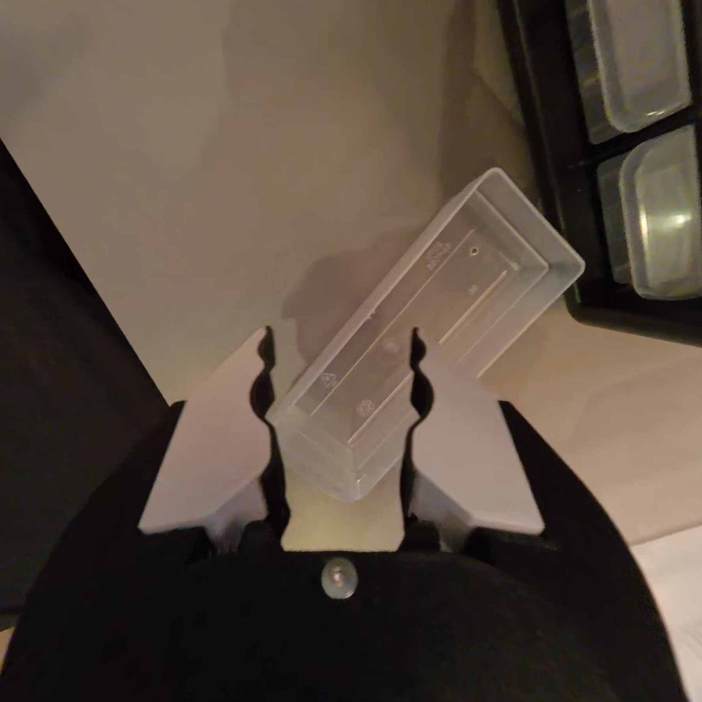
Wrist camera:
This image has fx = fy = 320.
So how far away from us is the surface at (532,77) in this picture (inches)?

Depth: 5.3 in.

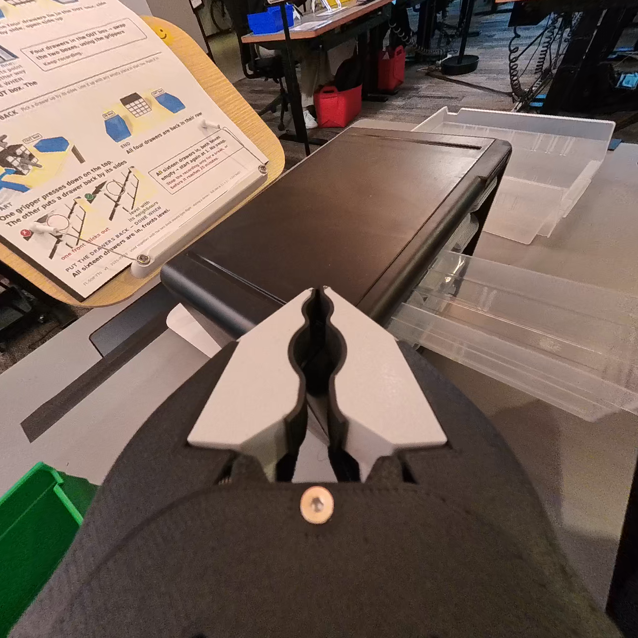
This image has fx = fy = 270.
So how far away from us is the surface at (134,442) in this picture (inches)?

Depth: 2.5 in.

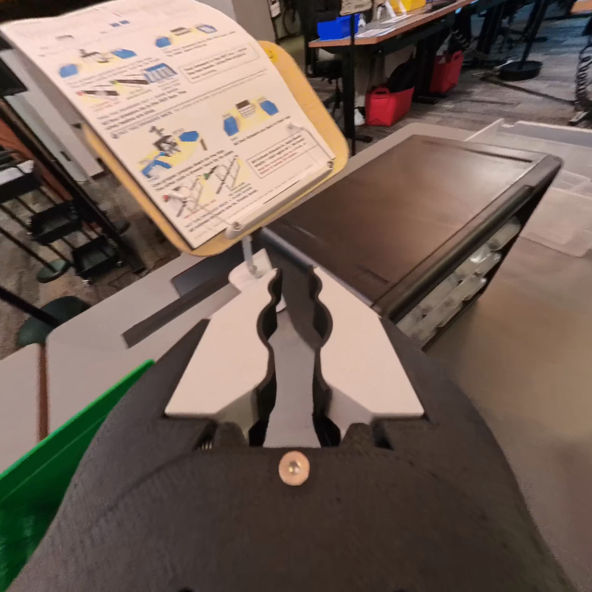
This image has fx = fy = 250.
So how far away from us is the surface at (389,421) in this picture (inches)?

Depth: 2.4 in.

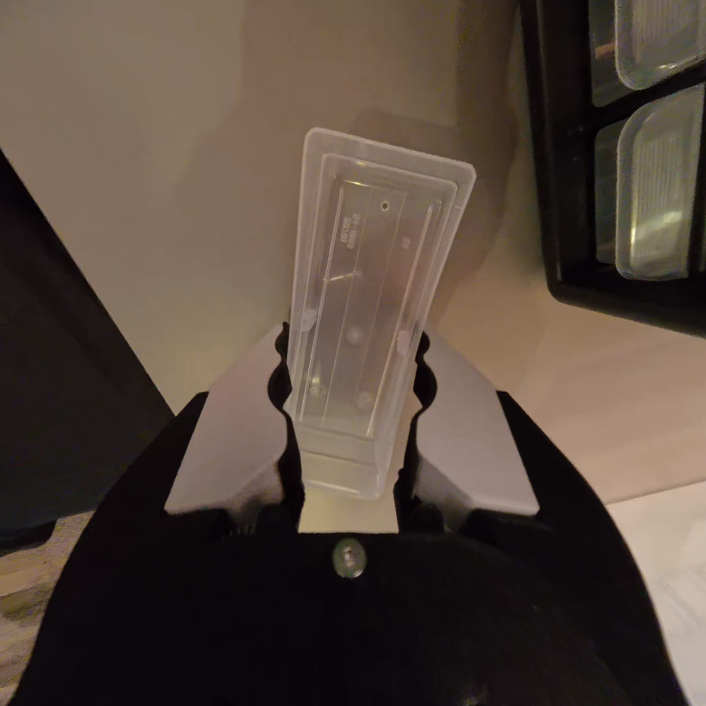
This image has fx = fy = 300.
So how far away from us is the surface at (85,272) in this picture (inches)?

Depth: 5.6 in.

